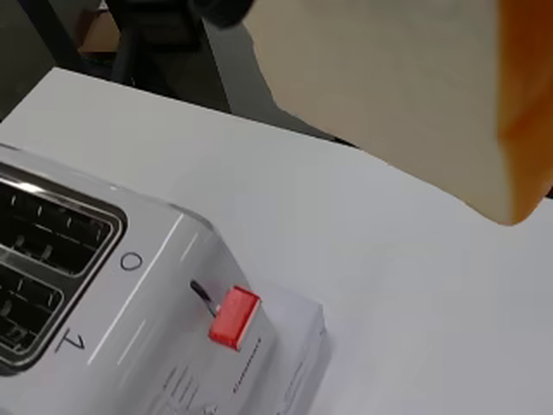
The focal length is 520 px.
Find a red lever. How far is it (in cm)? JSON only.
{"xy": [232, 317], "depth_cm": 32.3}
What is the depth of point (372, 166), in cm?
60.2
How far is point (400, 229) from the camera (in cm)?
55.3
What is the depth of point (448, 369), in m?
0.469
